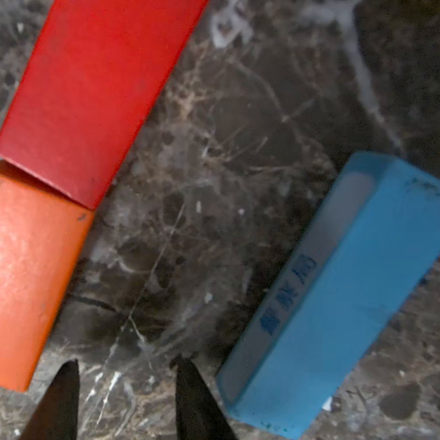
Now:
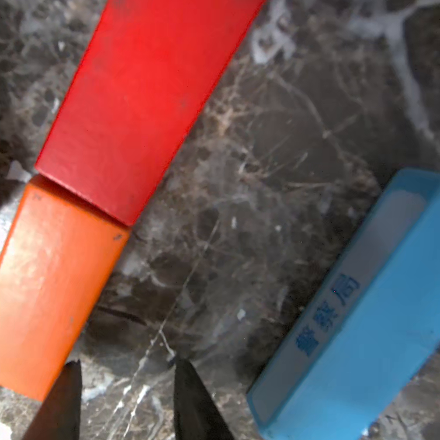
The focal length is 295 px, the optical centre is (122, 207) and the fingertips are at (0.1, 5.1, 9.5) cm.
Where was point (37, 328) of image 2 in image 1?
[10, 319]
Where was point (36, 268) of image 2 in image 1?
[2, 257]
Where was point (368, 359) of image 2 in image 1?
[325, 335]
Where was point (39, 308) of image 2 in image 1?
[10, 298]
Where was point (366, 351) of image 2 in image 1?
[323, 327]
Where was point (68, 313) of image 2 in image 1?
[39, 302]
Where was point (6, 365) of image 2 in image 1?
out of view
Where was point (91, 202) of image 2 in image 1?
[53, 187]
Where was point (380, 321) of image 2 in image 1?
[335, 298]
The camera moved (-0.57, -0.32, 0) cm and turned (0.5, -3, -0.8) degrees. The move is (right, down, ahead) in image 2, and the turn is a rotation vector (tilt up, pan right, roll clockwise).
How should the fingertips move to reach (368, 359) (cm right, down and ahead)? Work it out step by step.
In image 1: (325, 335)
Lens distortion: small
Corrected for the turn = (325, 335) rotated by (-0.5, 3, 0.8) degrees = (348, 346)
Shift in x = 348 - 368 = -20 px
Pixels from centre = 348 - 122 = 226 px
Depth = (focal length × move right - pixels from centre × move ahead) / shift = (295 × (-0.57) - 226 × 0) / (-20) = (-168.15 - 0) / (-20) = -168.15 / (-20) = 8.4 cm
Right of the camera ≈ 7.1 cm
Down from the camera ≈ 4.0 cm
Offset = (right, down, depth) - fingertips = (7.1, 4.0, 8.4) - (0.1, 5.1, 9.5) = (7.0, -1.1, -1.1) cm
If I closed now, would that point be between the fingertips? no
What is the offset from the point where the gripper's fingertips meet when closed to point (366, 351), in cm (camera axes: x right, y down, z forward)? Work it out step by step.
In image 1: (323, 327)
Lens distortion: small
Corrected for the turn = (323, 327) rotated by (-0.5, 3, 0.8) degrees = (345, 338)
Shift in x = 345 - 366 = -21 px
Pixels from centre = 345 - 122 = 223 px
Depth = (focal length × move right - pixels from centre × move ahead) / shift = (295 × (-0.57) - 223 × 0) / (-21) = (-168.15 - 0) / (-21) = -168.15 / (-21) = 8.0 cm
Right of the camera ≈ 6.6 cm
Down from the camera ≈ 3.6 cm
Offset = (right, down, depth) - fingertips = (6.6, 3.6, 8.0) - (0.1, 5.1, 9.5) = (6.5, -1.5, -1.5) cm
If I closed now, would that point be between the fingertips? no
